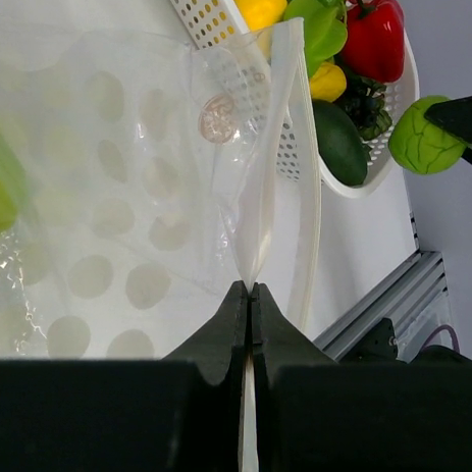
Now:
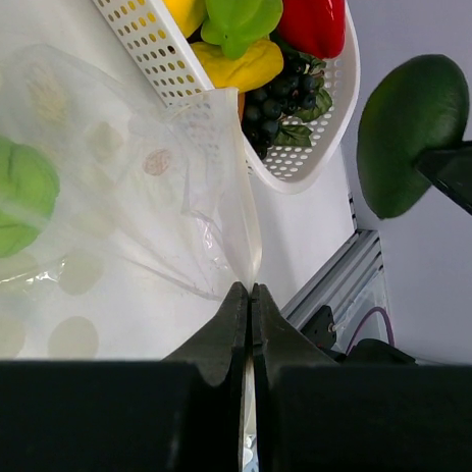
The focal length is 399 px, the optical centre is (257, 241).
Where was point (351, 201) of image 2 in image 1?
[412, 220]
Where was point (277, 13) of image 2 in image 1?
[343, 38]
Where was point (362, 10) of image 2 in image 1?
[421, 42]
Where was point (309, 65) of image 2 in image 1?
[370, 89]
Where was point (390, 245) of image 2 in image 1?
[454, 266]
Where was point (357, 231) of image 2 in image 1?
[419, 251]
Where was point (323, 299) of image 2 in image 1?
[384, 311]
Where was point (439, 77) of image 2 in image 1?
moved
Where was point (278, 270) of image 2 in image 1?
[340, 278]
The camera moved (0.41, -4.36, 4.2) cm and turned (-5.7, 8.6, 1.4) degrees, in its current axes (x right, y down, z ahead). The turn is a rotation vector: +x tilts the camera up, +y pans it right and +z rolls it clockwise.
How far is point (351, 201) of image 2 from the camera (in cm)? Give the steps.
Same point in image 1: (412, 220)
Lens distortion: small
Without the rotation = (412, 220) rotated by (5.7, -8.6, -1.4) degrees = (347, 179)
Disparity in y = 179 − 201 = -22 px
Pixels from centre = 179 − 241 = -62 px
Depth = (focal length × move down − pixels from centre × move ahead) ÷ disparity = (399 × (-4.36) − (-62) × 4.2) ÷ (-22) = (-1739.64 − (-260.4)) ÷ (-22) = -1479.24 ÷ (-22) = 67.2 cm
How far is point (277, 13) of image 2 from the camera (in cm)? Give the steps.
Same point in image 1: (343, 38)
Lens distortion: small
Without the rotation = (343, 38) rotated by (5.7, -8.6, -1.4) degrees = (279, -11)
Disparity in y = -11 − 13 = -24 px
Pixels from centre = -11 − 241 = -252 px
Depth = (focal length × move down − pixels from centre × move ahead) ÷ disparity = (399 × (-4.36) − (-252) × 4.2) ÷ (-24) = (-1739.64 − (-1058.4)) ÷ (-24) = -681.24 ÷ (-24) = 28.4 cm
